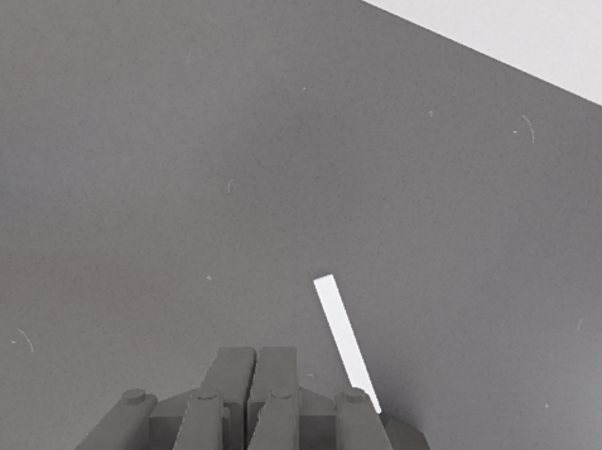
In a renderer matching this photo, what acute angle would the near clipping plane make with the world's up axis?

about 79°

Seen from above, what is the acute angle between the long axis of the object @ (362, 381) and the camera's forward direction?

about 18°

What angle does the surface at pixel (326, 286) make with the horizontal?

about 1°

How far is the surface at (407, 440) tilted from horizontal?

about 90°

